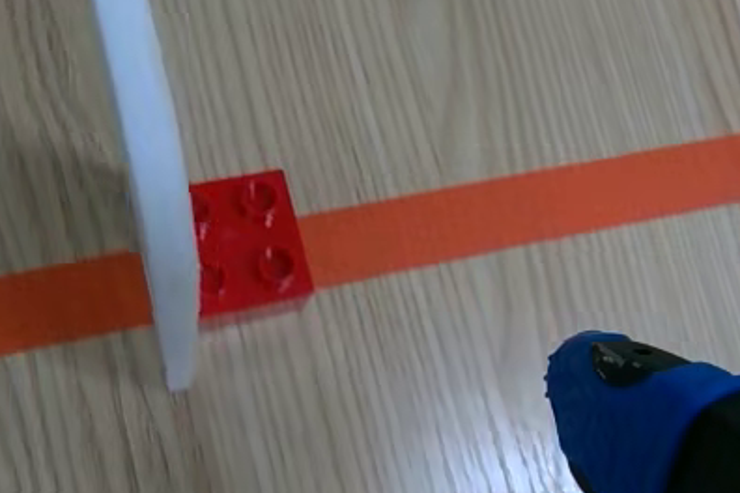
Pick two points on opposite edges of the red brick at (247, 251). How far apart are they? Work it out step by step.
Physical size ≈ 3.1 cm
Edge pixels: (234, 178), (258, 306)
Size in the image = √((258 − 234)² + (306 − 178)²) = 130 px
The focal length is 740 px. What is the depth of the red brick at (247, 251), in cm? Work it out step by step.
Distance from the camera = focal length × physical size ÷ size in the image = 740 × 3.1 ÷ 130 = 17.6 cm
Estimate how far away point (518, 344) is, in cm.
19.6
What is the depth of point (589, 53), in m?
0.210
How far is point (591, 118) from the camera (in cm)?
20.7
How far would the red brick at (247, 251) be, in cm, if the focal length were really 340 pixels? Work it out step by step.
Distance from the camera = focal length × physical size ÷ size in the image = 340 × 3.1 ÷ 130 = 8.1 cm
